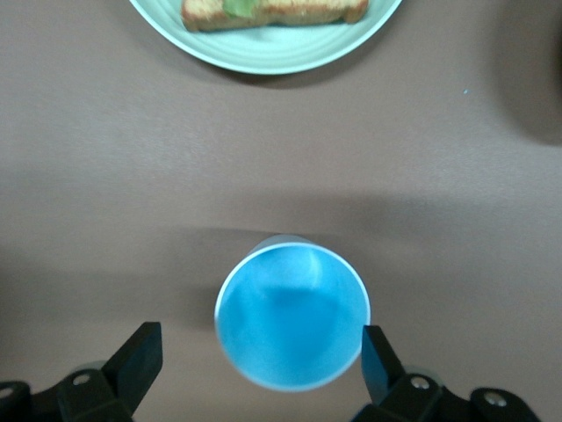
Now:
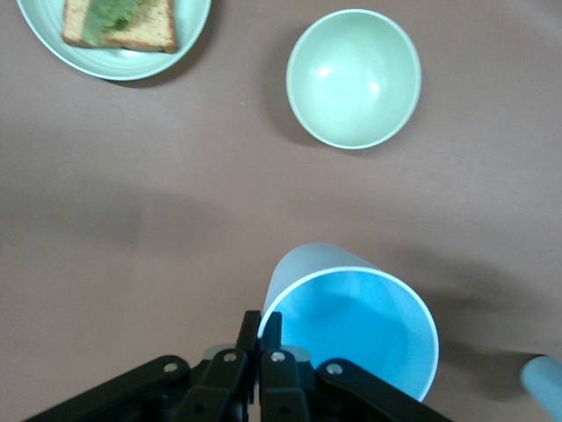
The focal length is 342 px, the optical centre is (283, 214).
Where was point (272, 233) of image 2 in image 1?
[517, 295]
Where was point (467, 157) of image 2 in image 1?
out of view
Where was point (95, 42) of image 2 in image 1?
[245, 11]
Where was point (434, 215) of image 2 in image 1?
out of view
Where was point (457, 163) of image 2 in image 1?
out of view
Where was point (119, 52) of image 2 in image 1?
[266, 33]
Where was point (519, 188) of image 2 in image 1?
out of view
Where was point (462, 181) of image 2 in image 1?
out of view
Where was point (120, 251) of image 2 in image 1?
hidden
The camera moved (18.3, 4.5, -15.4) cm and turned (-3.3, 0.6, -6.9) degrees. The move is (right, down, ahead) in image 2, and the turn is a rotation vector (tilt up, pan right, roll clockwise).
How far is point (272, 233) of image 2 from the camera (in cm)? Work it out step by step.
In image 1: (517, 295)
Lens distortion: small
With the camera's turn undone = (517, 295) rotated by (3.3, -0.6, 6.9) degrees = (499, 301)
Parallax in x = 499 - 272 = 227 px
Pixels from centre = 499 - 283 = 216 px
Depth = (focal length * move right - pixels from centre * move ahead) / parallax = (342 * 18.3 - 216 * (-15.4)) / 227 = (6258.6 - (-3326.4)) / 227 = 9585 / 227 = 42.2 cm
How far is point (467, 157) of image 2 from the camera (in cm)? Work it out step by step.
In image 1: out of view, so can't triangulate
Depth ≈ 41.3 cm
